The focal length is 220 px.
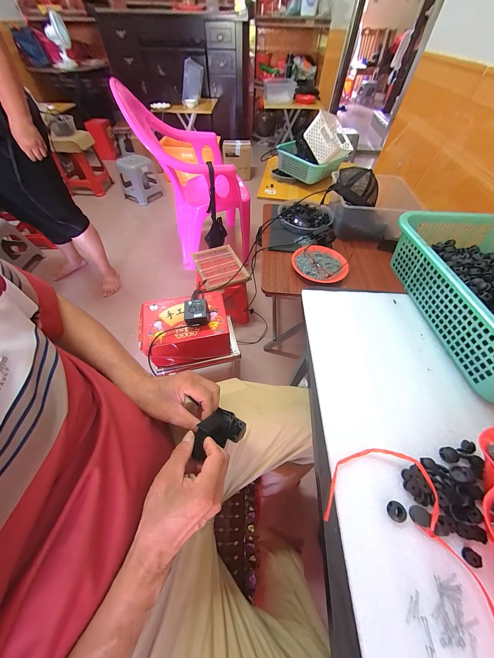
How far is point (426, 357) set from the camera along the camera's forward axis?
0.355 m

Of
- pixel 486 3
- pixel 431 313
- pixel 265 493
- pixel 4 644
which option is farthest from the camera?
pixel 486 3

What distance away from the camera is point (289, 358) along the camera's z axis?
1.159 m

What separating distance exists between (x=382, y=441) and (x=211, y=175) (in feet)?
4.160

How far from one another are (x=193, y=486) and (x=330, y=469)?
162 millimetres

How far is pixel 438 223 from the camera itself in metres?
0.456

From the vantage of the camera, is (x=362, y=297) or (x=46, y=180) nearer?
(x=362, y=297)

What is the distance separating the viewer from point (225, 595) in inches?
12.64

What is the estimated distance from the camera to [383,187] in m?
1.036

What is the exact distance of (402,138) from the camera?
1.303 metres

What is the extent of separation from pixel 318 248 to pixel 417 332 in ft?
1.850

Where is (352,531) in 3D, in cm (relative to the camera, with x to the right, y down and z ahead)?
(11.1, 21.4, 23.3)

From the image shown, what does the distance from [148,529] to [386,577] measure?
241 mm

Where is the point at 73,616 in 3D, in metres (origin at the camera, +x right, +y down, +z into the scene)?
(-0.151, 0.250, 0.192)

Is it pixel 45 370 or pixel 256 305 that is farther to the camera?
pixel 256 305

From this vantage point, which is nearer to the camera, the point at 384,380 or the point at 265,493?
the point at 384,380

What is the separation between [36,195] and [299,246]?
1131 millimetres

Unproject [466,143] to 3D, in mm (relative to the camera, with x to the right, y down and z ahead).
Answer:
(1200, -1013, 1207)

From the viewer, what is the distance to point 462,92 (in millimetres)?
1001

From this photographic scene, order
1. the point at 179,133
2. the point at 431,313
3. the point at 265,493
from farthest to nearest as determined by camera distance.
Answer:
1. the point at 179,133
2. the point at 265,493
3. the point at 431,313

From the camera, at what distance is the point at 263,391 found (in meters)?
0.456

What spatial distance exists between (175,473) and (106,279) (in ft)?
4.843

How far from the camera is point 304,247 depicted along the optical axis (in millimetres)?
820
